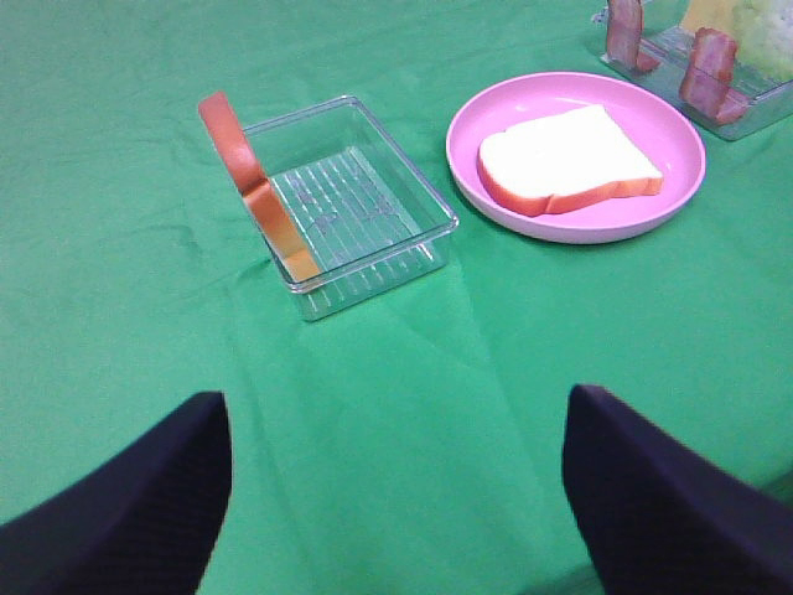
| the bread slice at pixel (565, 161) width | 5.2 inches |
